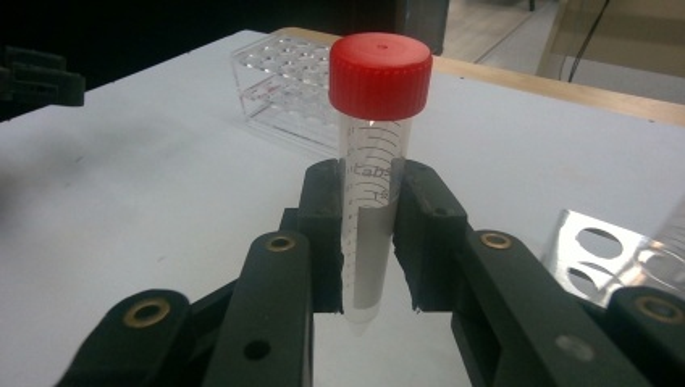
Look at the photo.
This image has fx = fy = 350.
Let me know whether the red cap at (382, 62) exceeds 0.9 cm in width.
Yes.
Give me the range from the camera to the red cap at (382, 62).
Approx. 64 mm.
